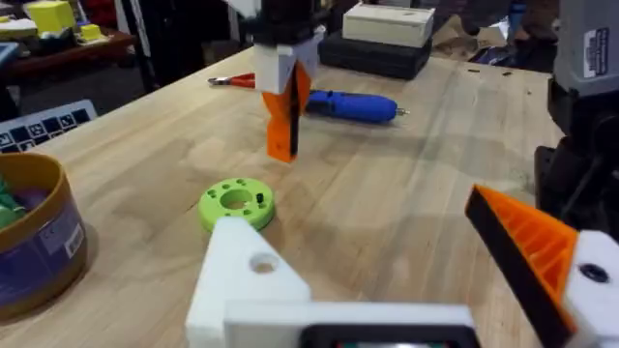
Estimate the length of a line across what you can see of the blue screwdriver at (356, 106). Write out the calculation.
Physical size ≈ 4.4 cm
Edge pixels: (355, 120), (358, 94)
Size in pixels = sqrt((358 - 355)^2 + (120 - 94)^2) = 26 px
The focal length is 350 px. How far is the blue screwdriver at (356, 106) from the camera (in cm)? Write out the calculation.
Distance = focal length * physical size / size in pixels = 350 * 4.4 / 26 = 59.2 cm
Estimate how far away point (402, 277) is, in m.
0.35
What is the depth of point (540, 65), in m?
1.50
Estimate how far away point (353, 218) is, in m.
0.42
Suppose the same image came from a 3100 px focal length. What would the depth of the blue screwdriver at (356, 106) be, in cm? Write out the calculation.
Distance = focal length * physical size / size in pixels = 3100 * 4.4 / 26 = 524.6 cm
